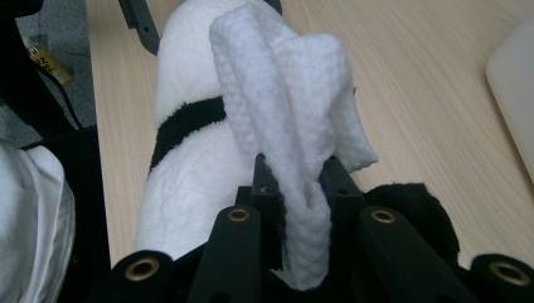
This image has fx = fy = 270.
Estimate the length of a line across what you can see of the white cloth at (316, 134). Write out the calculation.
Physical size ≈ 5.0 cm
Opposite edges: (244, 156), (359, 122)
Size in pixels = √((359 - 244)² + (156 - 122)²) = 120 px
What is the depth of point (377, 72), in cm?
30.3
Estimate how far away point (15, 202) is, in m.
0.272
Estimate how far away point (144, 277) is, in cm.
5.4
